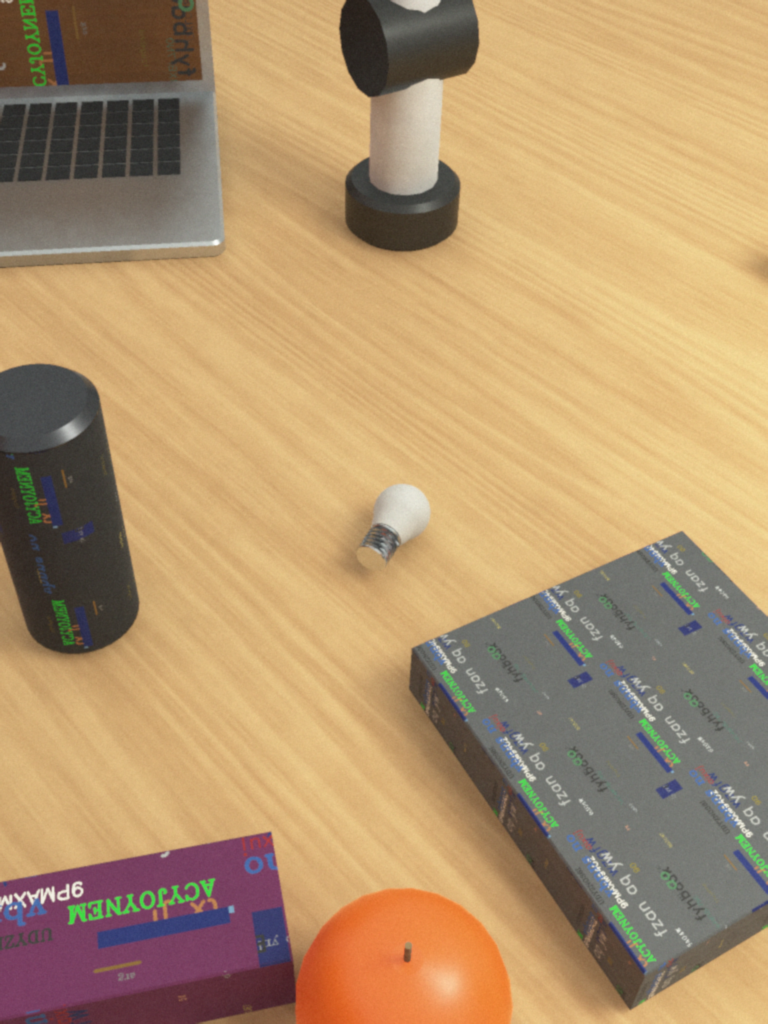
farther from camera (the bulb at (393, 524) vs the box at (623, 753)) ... the bulb
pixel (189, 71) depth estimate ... 35.2 in
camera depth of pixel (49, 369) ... 18.7 in
